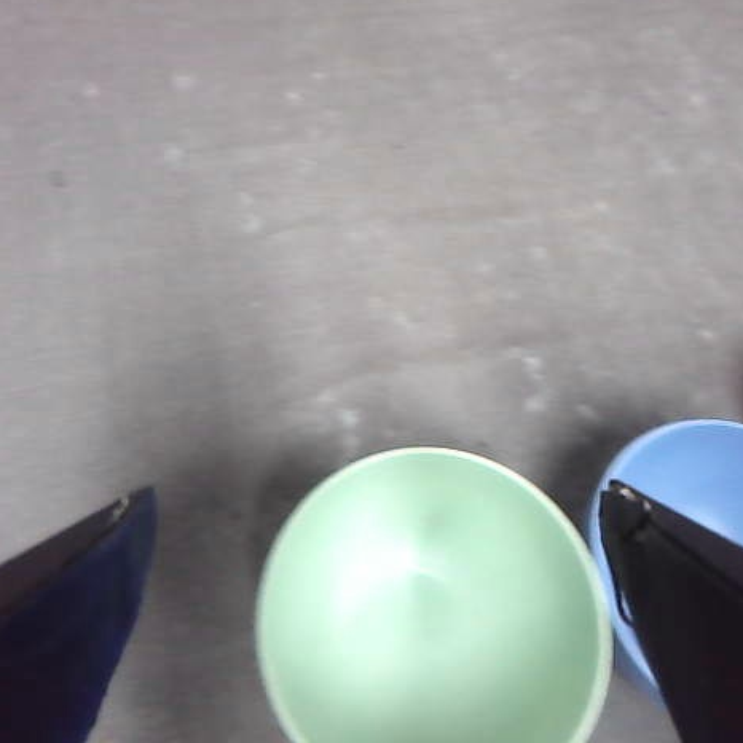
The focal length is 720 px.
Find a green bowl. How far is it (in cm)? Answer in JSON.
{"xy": [434, 606], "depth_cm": 37.5}
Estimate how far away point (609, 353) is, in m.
0.477
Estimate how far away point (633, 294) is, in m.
0.504
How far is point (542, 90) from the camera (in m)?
0.596
